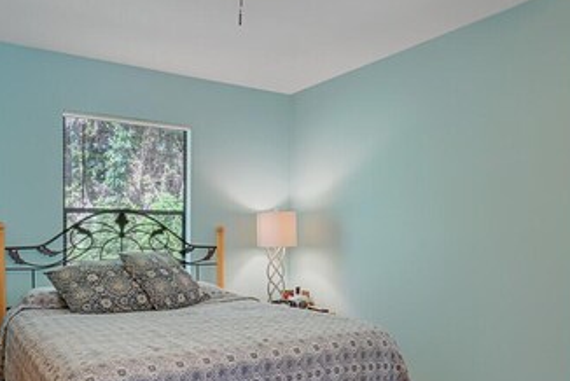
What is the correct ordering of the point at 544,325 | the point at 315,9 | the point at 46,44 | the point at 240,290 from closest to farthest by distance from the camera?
1. the point at 544,325
2. the point at 315,9
3. the point at 46,44
4. the point at 240,290

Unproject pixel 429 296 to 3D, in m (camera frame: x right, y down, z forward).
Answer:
(0.97, 0.71, 3.54)

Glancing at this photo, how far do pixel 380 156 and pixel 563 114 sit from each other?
5.04 ft

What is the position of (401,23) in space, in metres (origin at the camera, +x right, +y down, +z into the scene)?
(0.72, -1.01, 3.40)

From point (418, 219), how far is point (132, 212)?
87.4 inches

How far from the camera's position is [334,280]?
451 centimetres

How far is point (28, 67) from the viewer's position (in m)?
4.12

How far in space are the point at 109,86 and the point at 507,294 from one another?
10.5ft

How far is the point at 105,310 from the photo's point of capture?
3383 mm

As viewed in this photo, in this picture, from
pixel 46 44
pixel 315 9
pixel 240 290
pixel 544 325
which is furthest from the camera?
pixel 240 290

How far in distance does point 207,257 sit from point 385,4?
8.22 feet

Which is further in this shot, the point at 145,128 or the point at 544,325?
the point at 145,128

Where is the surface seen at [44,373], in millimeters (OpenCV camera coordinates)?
(-906, 706, 2192)

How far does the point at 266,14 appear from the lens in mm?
3361

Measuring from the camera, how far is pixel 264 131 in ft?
16.5

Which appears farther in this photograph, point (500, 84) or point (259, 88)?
point (259, 88)

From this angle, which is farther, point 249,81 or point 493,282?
point 249,81

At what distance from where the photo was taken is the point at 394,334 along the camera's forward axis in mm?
3837

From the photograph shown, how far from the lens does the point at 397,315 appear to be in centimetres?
382

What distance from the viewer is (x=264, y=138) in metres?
5.01

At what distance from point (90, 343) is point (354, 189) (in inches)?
96.4

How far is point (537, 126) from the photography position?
2.86 m

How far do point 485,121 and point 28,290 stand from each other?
322 cm
